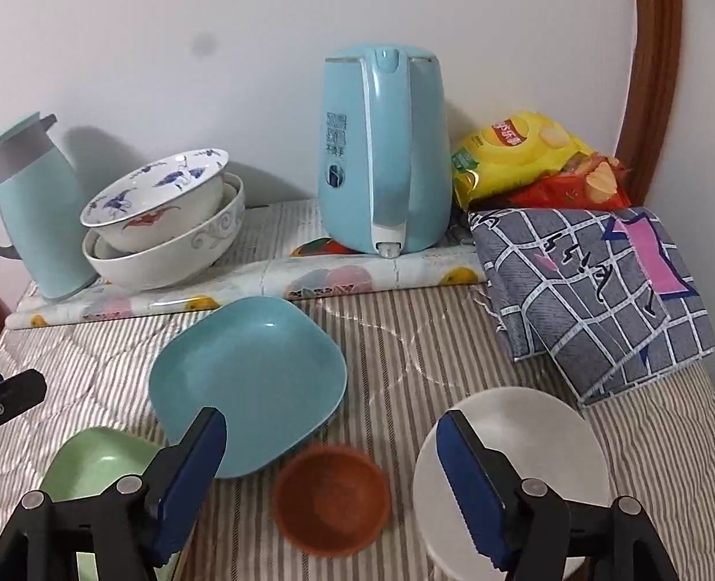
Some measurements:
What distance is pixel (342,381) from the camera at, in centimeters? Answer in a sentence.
The camera sees pixel (342,381) at a depth of 24.2 centimeters.
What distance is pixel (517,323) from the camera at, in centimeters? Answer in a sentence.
The camera sees pixel (517,323) at a depth of 27.7 centimeters.
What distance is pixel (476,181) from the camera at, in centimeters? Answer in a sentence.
The camera sees pixel (476,181) at a depth of 36.9 centimeters.
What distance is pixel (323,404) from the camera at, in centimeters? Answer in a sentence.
The camera sees pixel (323,404) at a depth of 24.3 centimeters.
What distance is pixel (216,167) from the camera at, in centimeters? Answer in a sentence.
The camera sees pixel (216,167) at a depth of 37.7 centimeters.
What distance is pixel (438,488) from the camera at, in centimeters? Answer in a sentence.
The camera sees pixel (438,488) at a depth of 17.0 centimeters.
